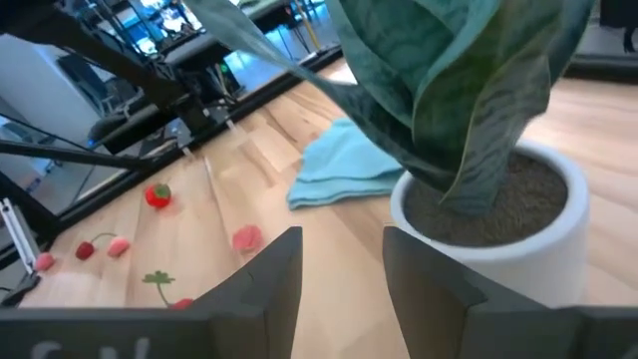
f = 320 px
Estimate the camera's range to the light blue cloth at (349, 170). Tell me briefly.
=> Around 359 millimetres.
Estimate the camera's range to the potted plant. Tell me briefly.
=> Around 95 millimetres.
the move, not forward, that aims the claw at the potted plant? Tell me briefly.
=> Go 31 millimetres right and 55 millimetres up.
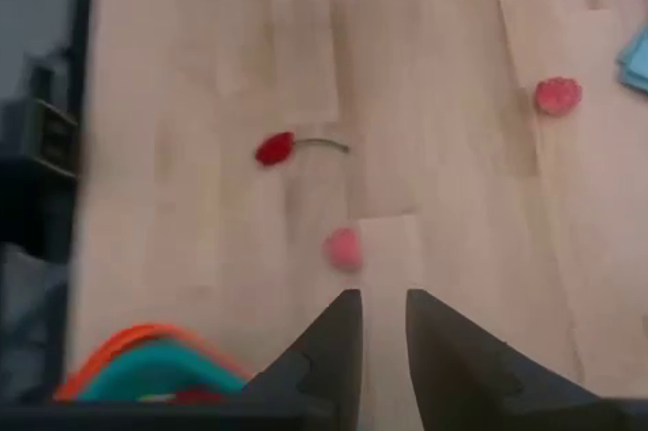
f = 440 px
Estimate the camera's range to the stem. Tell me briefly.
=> Around 330 millimetres.
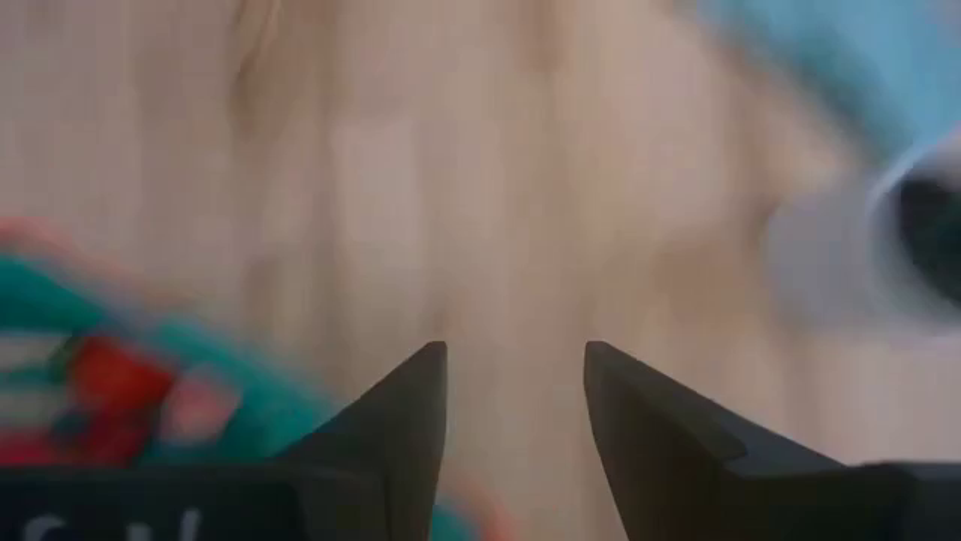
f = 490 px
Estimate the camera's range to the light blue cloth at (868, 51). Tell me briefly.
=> Around 345 millimetres.
